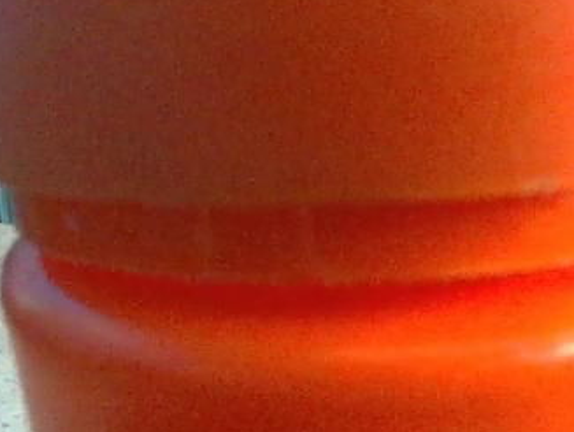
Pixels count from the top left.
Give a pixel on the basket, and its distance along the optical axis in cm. This photo doesn't show any basket.
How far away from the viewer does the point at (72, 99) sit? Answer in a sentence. I'd say 4.8 cm.
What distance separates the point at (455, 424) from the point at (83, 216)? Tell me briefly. 3.0 cm or so.
